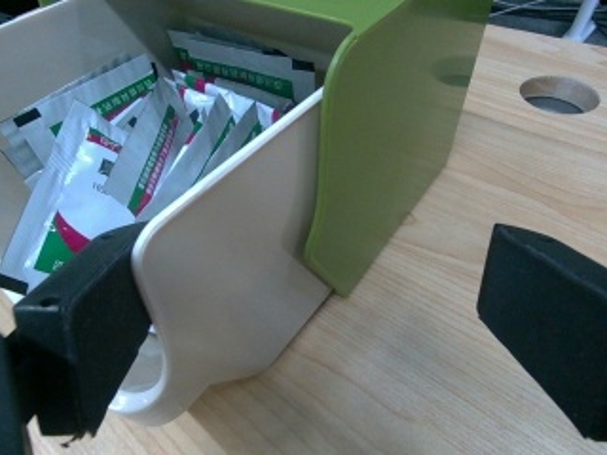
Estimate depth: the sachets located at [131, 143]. Around 0.155 m.
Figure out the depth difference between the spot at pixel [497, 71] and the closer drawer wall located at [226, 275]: I'd say 0.228 m.
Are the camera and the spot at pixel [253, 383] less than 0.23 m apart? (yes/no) Yes
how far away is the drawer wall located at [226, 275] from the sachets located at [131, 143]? My estimate is 0.085 m.
